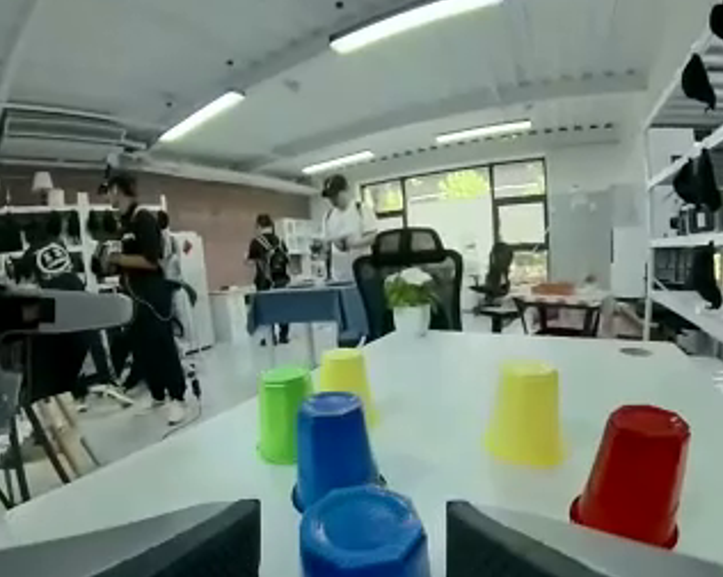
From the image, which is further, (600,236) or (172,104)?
(600,236)

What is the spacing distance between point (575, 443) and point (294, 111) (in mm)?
4448

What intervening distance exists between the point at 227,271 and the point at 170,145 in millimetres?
1952

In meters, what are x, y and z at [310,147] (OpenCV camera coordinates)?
(-0.724, -2.033, 4.861)

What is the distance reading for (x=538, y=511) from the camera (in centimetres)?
19.3

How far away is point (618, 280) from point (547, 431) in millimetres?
5417

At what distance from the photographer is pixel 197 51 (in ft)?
8.258

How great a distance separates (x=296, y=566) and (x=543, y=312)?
110.17 inches

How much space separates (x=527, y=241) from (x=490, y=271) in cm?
74.3

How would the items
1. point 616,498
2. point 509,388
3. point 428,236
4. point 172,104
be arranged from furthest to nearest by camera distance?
point 172,104
point 428,236
point 509,388
point 616,498

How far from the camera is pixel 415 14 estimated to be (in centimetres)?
195.6

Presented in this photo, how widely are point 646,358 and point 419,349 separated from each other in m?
0.405

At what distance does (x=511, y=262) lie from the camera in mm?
5070

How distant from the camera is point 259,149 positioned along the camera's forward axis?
5.064 meters

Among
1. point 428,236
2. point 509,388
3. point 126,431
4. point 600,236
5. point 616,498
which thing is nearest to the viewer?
point 616,498

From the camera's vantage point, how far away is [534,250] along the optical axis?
5.025 metres

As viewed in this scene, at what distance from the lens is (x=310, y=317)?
2.286 m

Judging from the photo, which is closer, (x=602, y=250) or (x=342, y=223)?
(x=342, y=223)

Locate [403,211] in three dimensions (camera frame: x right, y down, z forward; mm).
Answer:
(683, -1247, 5604)

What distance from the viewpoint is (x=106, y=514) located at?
0.667 feet

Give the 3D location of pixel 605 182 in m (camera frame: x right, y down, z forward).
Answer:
(3.499, -1.619, 4.439)

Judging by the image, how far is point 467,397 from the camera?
1.340 feet

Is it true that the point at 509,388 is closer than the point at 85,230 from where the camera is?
Yes
